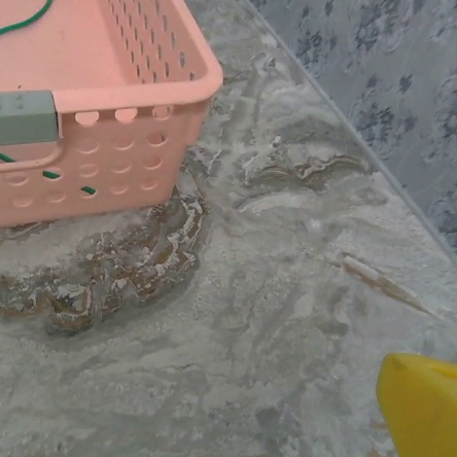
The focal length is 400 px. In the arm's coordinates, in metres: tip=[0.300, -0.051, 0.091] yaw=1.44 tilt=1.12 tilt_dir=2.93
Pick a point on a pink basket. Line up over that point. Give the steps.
Pink basket: at (118, 49)
Where the gripper would land: (152, 440)
Offset right in the picture ≈ -0.032 m
Offset up in the picture ≈ 0.240 m
Picture right, in the arm's axes = (cos(yaw), sin(yaw)) = (cos(1.44), sin(1.44)) = (0.130, 0.991)
Picture up, in the arm's axes = (-sin(yaw), cos(yaw)) = (-0.991, 0.130)
Move = offset right * picture right + offset up * picture up = -0.032 * (0.130, 0.991) + 0.240 * (-0.991, 0.130) = (-0.242, -0.001) m
New position = tip + move = (0.300, -0.051) + (-0.242, -0.001) = (0.058, -0.052) m
Length of the move = sqrt((-0.242)^2 + (-0.001)^2) = 0.242 m
Lined up before the move (within 0.02 m)? 0.242 >= 0.02, so no
